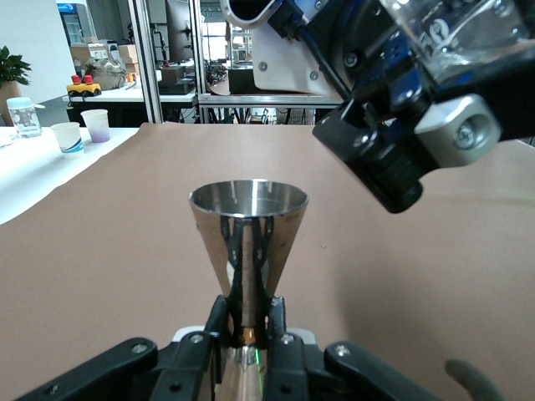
To get the metal jigger over to the cup, would it have to go right or left in the image? Answer: Left
In the image, should the metal jigger move up or down to reach the cup? Answer: Up
depth check: moving the cup to the metal jigger, does it go closer to the camera or farther from it? Answer: Closer
